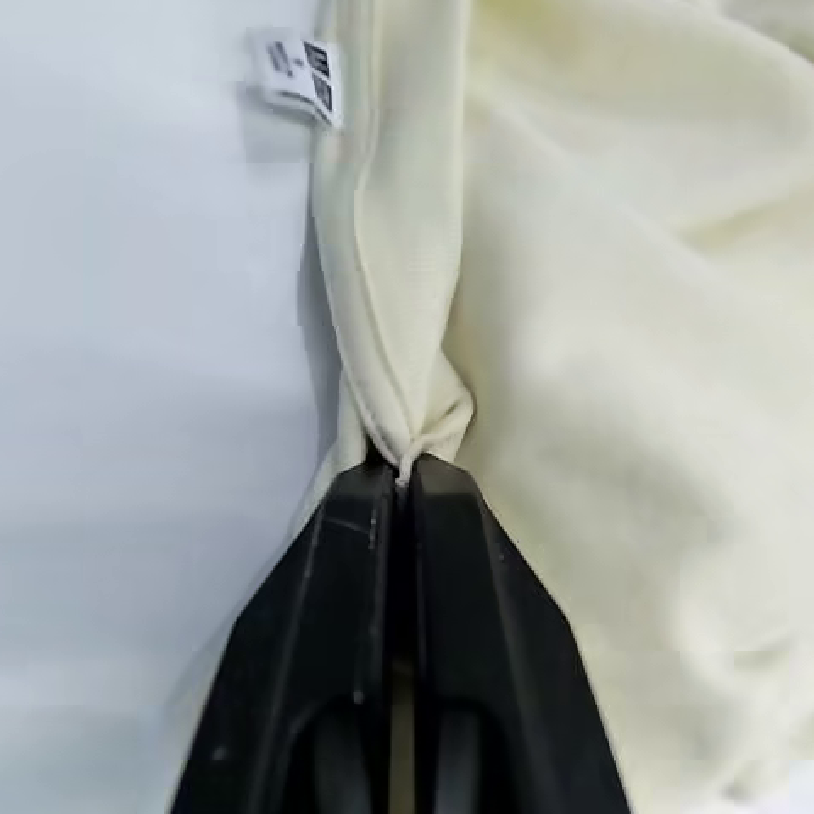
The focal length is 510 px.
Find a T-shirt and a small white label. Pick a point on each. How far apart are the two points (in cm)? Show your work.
T-shirt: pixel (665, 341), depth ≈ 10.3 cm
Small white label: pixel (297, 70), depth ≈ 9.4 cm
Offset in the image plane ≈ 8.6 cm
Depth offset = 10.3 − 9.4 = 0.9 cm
Distance = √(offset in the image plane² + depth offset²) = √(8.6² + 0.9²) = 8.6 cm
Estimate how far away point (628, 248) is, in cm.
10.4
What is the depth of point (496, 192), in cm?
9.8
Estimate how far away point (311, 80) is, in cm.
9.4
